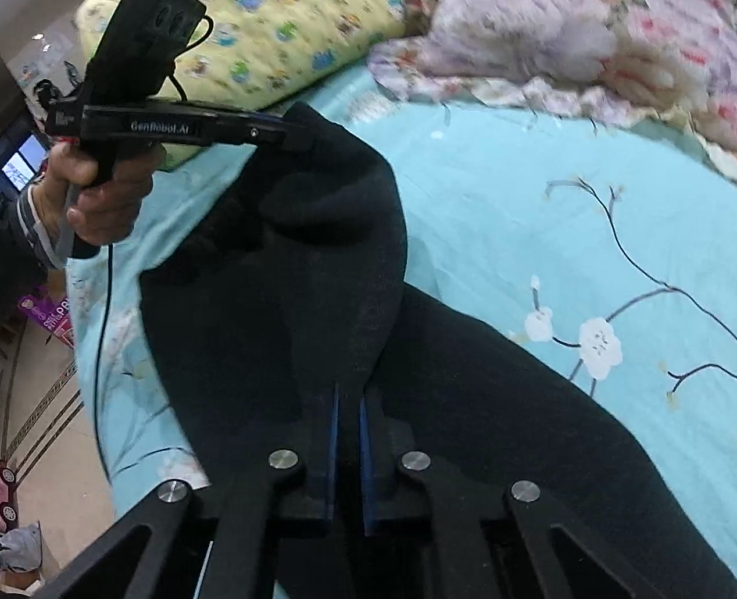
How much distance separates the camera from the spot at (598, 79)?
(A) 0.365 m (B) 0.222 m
B
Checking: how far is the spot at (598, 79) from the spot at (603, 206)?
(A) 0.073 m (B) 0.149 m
B
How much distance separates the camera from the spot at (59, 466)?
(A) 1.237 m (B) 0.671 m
A
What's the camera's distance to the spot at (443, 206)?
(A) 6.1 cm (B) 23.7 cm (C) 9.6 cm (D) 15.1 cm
B
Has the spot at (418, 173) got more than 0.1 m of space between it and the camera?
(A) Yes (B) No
A
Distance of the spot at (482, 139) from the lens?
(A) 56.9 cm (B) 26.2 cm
B
